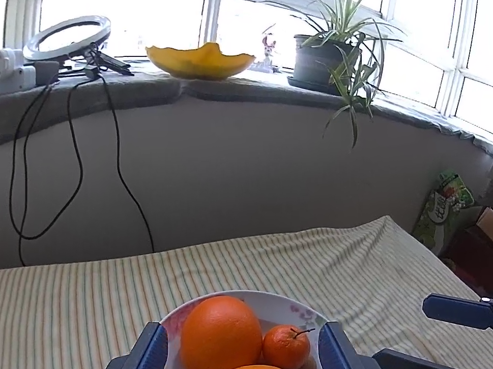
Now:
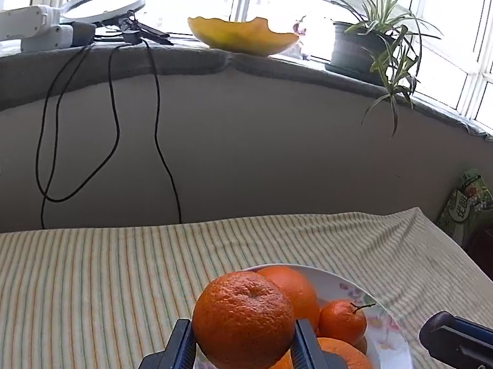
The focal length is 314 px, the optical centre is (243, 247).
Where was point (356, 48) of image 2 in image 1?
[313, 60]
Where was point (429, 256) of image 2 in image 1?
[396, 266]
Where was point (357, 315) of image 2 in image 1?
[298, 341]
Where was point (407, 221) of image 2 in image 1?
[374, 232]
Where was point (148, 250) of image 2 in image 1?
[112, 282]
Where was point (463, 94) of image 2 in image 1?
[441, 92]
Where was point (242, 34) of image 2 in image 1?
[194, 61]
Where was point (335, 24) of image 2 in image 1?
[295, 37]
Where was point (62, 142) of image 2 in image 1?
[32, 181]
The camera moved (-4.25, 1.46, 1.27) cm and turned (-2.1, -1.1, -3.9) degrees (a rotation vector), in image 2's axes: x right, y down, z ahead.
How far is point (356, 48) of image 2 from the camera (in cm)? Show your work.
Same point in image 1: (313, 60)
Lens distortion: too large to triangulate
Estimated depth ≈ 48.3 cm
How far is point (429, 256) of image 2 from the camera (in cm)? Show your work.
Same point in image 1: (396, 266)
Lens distortion: too large to triangulate
Estimated depth ≈ 40.3 cm
